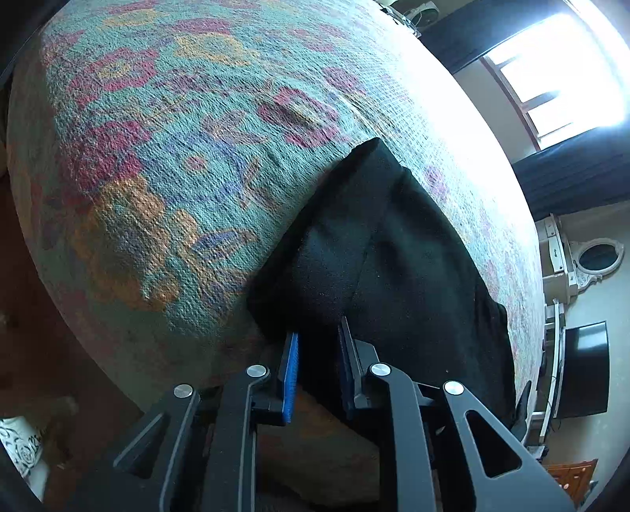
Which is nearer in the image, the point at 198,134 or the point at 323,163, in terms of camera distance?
the point at 198,134

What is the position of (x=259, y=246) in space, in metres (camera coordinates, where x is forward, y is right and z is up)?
(0.154, -0.036, 0.012)

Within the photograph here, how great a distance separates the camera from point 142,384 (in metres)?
0.10

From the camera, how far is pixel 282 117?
0.19 m

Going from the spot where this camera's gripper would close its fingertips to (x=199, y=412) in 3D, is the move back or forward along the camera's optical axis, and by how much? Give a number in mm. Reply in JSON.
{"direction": "back", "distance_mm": 70}

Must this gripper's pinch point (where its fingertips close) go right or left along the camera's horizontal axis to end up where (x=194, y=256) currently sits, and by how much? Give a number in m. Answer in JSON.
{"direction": "left", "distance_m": 0.071}

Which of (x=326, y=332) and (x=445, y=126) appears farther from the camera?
(x=445, y=126)

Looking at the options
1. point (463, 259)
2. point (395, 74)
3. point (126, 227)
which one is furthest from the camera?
point (395, 74)

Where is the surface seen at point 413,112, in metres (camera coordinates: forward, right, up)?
(0.361, 0.185, 0.286)

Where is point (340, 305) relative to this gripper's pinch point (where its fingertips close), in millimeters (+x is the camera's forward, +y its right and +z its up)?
(11, 15, 11)

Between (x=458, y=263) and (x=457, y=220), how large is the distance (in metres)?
0.13

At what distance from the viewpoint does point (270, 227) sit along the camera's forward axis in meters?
0.16

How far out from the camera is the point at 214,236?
0.14 metres

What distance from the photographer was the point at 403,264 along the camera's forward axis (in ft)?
0.61

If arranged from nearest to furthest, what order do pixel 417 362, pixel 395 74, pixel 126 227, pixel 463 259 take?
pixel 126 227 < pixel 417 362 < pixel 463 259 < pixel 395 74

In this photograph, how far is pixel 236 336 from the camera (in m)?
0.13

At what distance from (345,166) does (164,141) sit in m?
0.14

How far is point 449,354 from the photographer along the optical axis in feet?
0.67

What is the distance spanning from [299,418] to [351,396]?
0.303 feet

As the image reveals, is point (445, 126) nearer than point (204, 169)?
No

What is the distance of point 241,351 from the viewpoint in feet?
0.43

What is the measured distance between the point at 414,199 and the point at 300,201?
0.340 ft

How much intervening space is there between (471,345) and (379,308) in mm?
188

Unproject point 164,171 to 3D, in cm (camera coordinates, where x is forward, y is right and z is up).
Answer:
(12.5, -9.6, 6.0)

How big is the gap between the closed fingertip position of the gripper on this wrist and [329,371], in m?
0.04

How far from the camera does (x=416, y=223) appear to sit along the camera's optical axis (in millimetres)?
201

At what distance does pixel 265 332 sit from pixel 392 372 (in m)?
0.09
